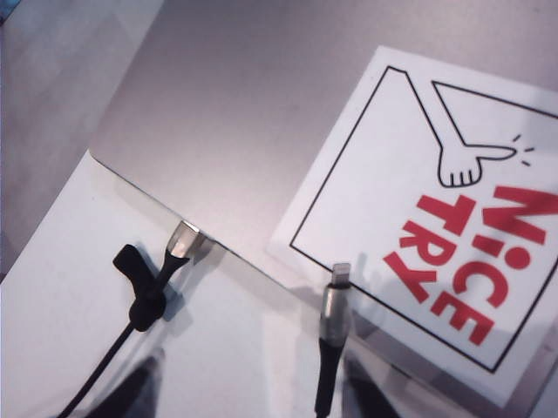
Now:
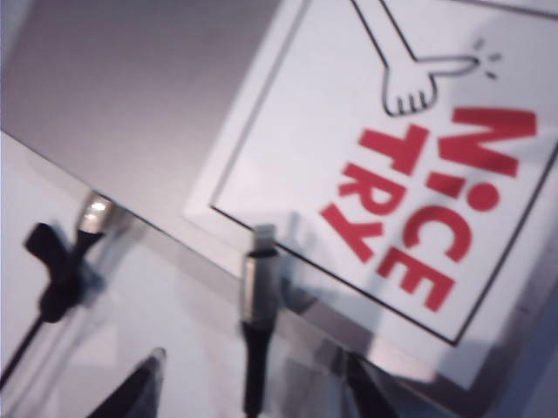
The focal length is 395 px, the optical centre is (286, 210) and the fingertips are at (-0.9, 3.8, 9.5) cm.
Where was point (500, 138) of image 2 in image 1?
[533, 213]
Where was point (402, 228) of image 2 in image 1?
[452, 277]
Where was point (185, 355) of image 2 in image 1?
[253, 366]
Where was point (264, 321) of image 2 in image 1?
[339, 340]
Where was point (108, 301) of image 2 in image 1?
[186, 317]
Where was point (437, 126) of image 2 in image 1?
[482, 199]
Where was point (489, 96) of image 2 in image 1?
[524, 179]
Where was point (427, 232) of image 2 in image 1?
[473, 282]
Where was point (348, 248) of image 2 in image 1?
[407, 290]
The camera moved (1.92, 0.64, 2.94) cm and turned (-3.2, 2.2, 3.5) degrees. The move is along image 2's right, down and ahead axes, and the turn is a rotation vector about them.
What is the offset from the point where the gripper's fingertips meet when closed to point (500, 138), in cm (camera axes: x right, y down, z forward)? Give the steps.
In image 1: (533, 213)
Lens distortion: small
Corrected for the turn = (533, 213) rotated by (3.2, -2.2, -3.5) degrees = (512, 177)
Parallax in y = 177 − 138 = 39 px
Pixels from centre = 177 − 210 = -33 px
Depth = (focal length × move down − pixels from centre × move ahead) ÷ parallax = (395 × 0.64 − (-33) × 2.94) ÷ 39 = (252.8 − (-97.02)) ÷ 39 = 349.82 ÷ 39 = 9.0 cm
Right of the camera = (x − centre x) × depth ÷ focal length = (500 − 286) × 9.0 ÷ 395 = 4.9 cm
Down from the camera = (y − centre y) × depth ÷ focal length = (138 − 210) × 9.0 ÷ 395 = -1.6 cm
Offset = (right, down, depth) − fingertips = (4.9, -1.6, 9.0) − (-0.9, 3.8, 9.5) = (5.8, -5.4, -0.5) cm
Between the fingers? no
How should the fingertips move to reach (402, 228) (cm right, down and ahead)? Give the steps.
In image 1: (452, 277)
Lens distortion: small
Corrected for the turn = (452, 277) rotated by (3.2, -2.2, -3.5) degrees = (436, 244)
Parallax in x = 436 − 402 = 34 px
Pixels from centre = 436 − 286 = 150 px
Depth = (focal length × move right − pixels from centre × move ahead) ÷ parallax = (395 × 1.92 − 150 × 2.94) ÷ 34 = (758.4 − 441) ÷ 34 = 317.4 ÷ 34 = 9.3 cm
Right of the camera = (x − centre x) × depth ÷ focal length = (402 − 286) × 9.3 ÷ 395 = 2.7 cm
Down from the camera = (y − centre y) × depth ÷ focal length = (228 − 210) × 9.3 ÷ 395 = 0.4 cm
Offset = (right, down, depth) − fingertips = (2.7, 0.4, 9.3) − (-0.9, 3.8, 9.5) = (3.6, -3.4, -0.2) cm
Between the fingers? no
